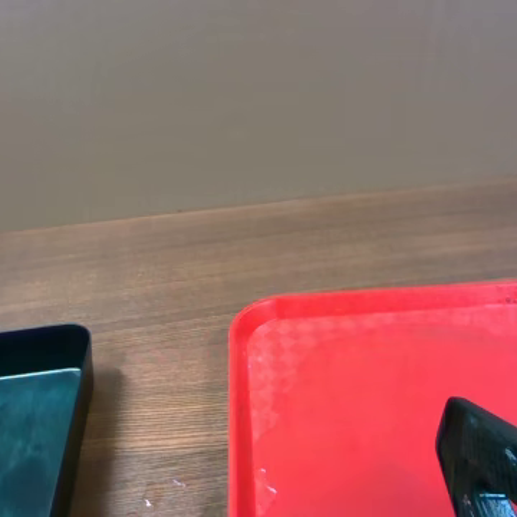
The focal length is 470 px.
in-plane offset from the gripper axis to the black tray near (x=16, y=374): Left by 15.0 centimetres; down by 16.9 centimetres.
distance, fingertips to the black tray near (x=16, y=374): 31.3 centimetres.
